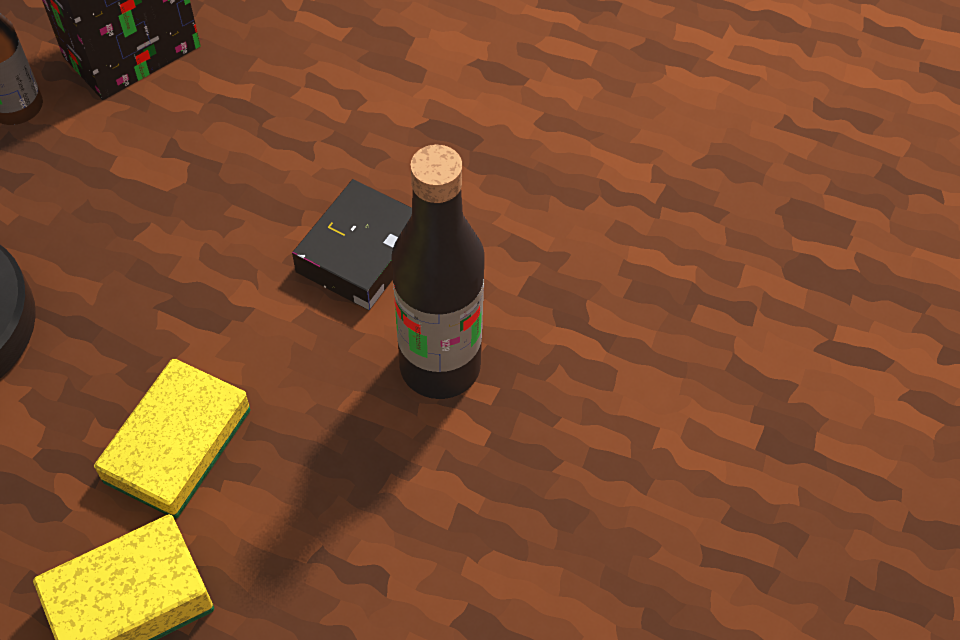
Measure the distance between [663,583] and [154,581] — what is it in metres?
0.332

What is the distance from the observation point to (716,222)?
1.005 meters

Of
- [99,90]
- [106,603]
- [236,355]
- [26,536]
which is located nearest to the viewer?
[106,603]

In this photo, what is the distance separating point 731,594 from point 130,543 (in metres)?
0.395

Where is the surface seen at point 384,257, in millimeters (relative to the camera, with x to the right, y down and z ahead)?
(-72, -47, 947)

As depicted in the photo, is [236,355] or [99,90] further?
[99,90]

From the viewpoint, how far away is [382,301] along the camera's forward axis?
96.0 centimetres

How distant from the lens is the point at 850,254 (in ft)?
3.249

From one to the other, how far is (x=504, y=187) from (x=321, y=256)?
6.59 inches

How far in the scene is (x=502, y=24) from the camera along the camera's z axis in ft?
3.660

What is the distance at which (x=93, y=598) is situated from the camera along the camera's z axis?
31.24 inches

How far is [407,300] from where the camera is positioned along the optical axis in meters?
0.818

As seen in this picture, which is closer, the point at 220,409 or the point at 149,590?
the point at 149,590

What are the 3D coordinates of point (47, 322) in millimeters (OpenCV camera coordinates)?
(-323, 2, 945)

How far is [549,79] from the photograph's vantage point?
3.550ft

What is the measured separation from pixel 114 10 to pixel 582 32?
395 millimetres

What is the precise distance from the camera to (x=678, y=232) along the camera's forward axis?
0.999 m

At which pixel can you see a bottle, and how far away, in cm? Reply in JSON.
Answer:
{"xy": [438, 281], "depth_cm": 79.3}
